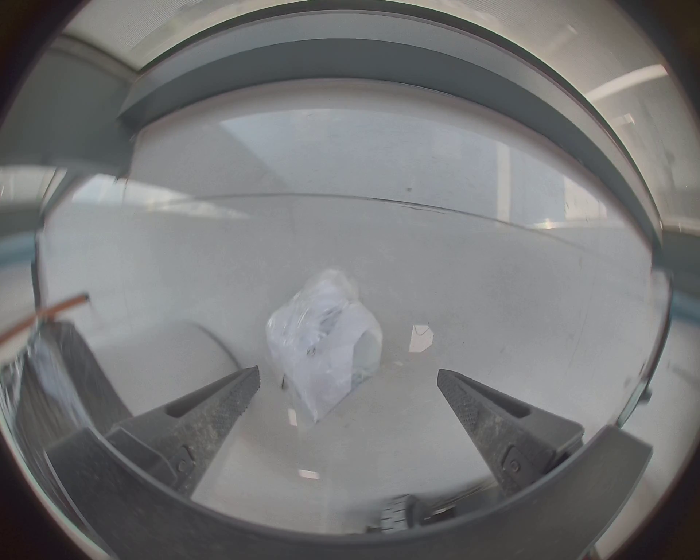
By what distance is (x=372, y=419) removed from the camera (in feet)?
0.754

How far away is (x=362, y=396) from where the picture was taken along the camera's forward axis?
229 mm

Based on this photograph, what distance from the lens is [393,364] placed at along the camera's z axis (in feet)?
0.738

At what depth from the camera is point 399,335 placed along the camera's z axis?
223 mm

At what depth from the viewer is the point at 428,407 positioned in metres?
0.220

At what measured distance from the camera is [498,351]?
0.198 meters

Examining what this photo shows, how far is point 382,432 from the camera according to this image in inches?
8.93

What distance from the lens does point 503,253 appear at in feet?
0.589

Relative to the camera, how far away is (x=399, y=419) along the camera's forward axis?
0.225 m
